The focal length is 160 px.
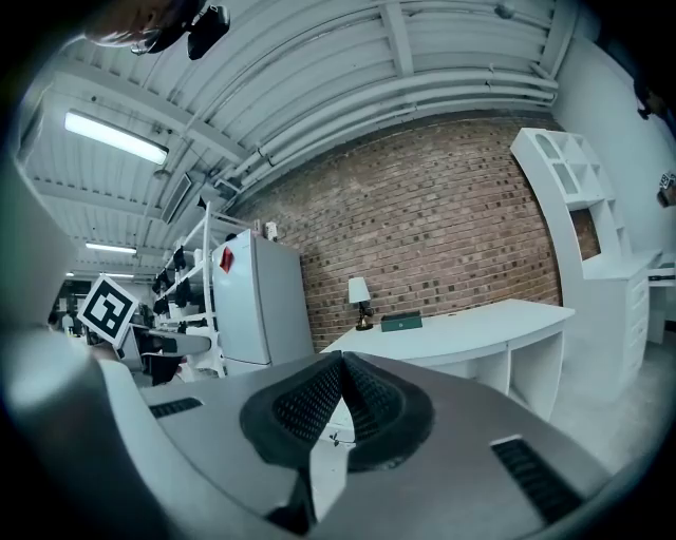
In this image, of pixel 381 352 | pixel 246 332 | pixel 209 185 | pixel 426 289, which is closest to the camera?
pixel 381 352

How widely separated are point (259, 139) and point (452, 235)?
2410mm

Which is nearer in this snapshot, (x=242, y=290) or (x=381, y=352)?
(x=381, y=352)

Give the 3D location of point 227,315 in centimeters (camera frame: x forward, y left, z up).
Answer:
(101.2, 84.6, -34.9)

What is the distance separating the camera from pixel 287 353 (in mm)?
1065

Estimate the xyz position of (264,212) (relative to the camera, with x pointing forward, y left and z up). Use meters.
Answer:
(1.866, 0.989, 0.724)

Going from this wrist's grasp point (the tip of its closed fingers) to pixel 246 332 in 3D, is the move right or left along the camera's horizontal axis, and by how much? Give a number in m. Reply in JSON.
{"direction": "left", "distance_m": 0.625}

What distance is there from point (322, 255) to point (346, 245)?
256 mm

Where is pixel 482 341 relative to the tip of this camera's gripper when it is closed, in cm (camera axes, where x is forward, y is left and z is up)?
(39.5, -58.8, -24.8)

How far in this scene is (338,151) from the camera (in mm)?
1561

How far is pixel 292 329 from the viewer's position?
1181 millimetres

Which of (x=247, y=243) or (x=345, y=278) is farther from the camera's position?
(x=345, y=278)

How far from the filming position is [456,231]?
3.587ft

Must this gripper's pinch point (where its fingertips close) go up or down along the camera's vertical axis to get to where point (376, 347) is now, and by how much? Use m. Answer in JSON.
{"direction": "down", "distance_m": 0.348}

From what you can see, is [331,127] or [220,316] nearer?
[220,316]

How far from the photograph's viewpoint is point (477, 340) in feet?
1.712

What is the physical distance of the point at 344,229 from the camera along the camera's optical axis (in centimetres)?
144.0

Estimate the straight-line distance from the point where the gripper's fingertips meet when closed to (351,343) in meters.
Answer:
0.880

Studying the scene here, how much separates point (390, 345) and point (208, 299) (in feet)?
4.538

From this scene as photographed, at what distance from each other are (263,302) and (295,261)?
21.21 inches

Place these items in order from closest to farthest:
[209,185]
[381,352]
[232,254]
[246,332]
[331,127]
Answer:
1. [381,352]
2. [246,332]
3. [232,254]
4. [331,127]
5. [209,185]

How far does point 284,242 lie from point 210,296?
0.920m

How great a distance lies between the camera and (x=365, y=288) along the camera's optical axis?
1210 mm

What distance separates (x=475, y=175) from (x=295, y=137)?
189.2cm

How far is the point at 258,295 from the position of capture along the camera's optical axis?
955 mm

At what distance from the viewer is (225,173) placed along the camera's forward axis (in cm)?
161.4

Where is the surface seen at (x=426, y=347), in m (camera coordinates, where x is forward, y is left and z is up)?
(0.619, -0.374, -0.350)
